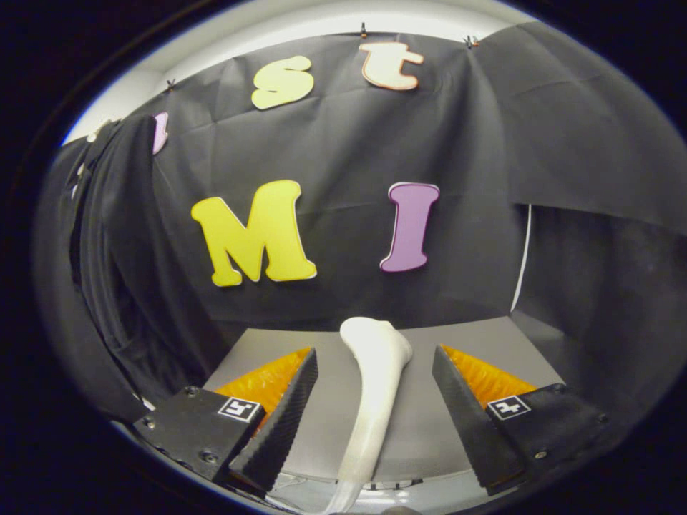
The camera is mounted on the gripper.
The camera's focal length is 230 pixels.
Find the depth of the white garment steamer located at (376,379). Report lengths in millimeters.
231

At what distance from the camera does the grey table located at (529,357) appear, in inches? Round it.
10

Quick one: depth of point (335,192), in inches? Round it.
23

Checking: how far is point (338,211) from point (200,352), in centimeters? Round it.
48

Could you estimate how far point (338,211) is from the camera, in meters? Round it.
0.60

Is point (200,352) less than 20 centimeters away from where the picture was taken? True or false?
false

